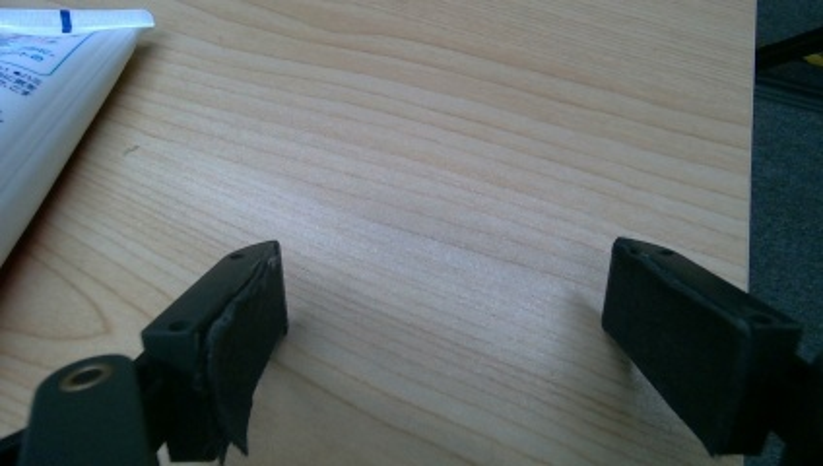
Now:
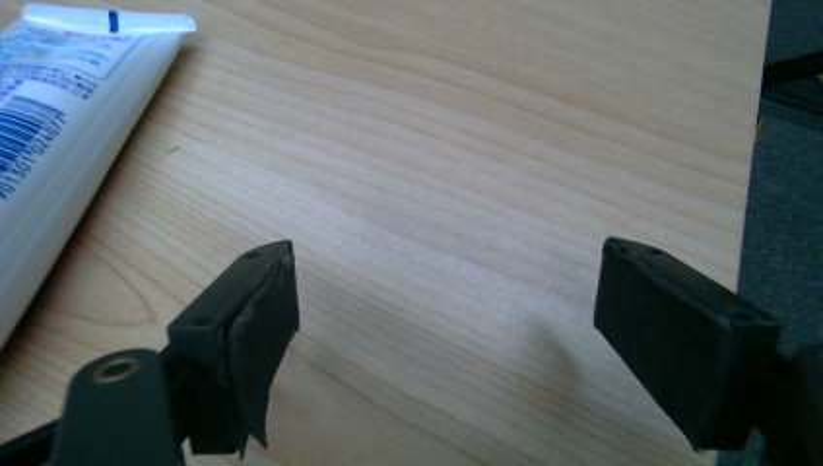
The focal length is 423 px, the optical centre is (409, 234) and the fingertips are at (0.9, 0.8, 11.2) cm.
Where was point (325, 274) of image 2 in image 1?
[297, 270]
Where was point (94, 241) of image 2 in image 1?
[43, 250]
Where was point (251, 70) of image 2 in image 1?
[214, 64]
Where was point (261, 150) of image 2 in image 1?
[226, 144]
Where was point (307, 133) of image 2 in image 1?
[275, 123]
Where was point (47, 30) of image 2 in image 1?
out of view
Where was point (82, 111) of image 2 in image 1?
[23, 109]
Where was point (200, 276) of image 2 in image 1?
[162, 281]
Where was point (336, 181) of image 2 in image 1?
[307, 171]
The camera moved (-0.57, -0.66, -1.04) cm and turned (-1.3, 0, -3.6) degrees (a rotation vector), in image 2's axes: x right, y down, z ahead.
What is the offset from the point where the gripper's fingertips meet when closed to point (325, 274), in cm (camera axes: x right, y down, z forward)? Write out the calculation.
Same point in image 1: (297, 270)
Lens distortion: small
With the camera's turn undone = (297, 270) rotated by (1.3, 0, 3.6) degrees = (295, 253)
Disparity in x = 295 - 325 = -30 px
Pixels from centre = 295 - 409 = -114 px
Depth = (focal length * move right - pixels from centre * move ahead) / disparity = (423 * (-0.57) - (-114) * (-1.04)) / (-30) = (-241.11 - 118.56) / (-30) = -359.67 / (-30) = 12.0 cm
Right of the camera = (x - centre x) * depth / focal length = (325 - 409) * 12.0 / 423 = -2.4 cm
Down from the camera = (y - centre y) * depth / focal length = (274 - 234) * 12.0 / 423 = 1.1 cm
Offset = (right, down, depth) - fingertips = (-2.4, 1.1, 12.0) - (0.9, 0.8, 11.2) = (-3.3, 0.3, 0.8) cm
Between the fingers? maybe
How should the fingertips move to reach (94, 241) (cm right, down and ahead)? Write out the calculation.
Same point in image 1: (43, 250)
Lens distortion: small
With the camera's turn undone = (43, 250) rotated by (1.3, 0, 3.6) degrees = (43, 217)
Disparity in x = 43 - 94 = -51 px
Pixels from centre = 43 - 409 = -366 px
Depth = (focal length * move right - pixels from centre * move ahead) / disparity = (423 * (-0.57) - (-366) * (-1.04)) / (-51) = (-241.11 - 380.64) / (-51) = -621.75 / (-51) = 12.2 cm
Right of the camera = (x - centre x) * depth / focal length = (94 - 409) * 12.2 / 423 = -9.1 cm
Down from the camera = (y - centre y) * depth / focal length = (241 - 234) * 12.2 / 423 = 0.2 cm
Offset = (right, down, depth) - fingertips = (-9.1, 0.2, 12.2) - (0.9, 0.8, 11.2) = (-10.0, -0.6, 1.0) cm
Between the fingers? no
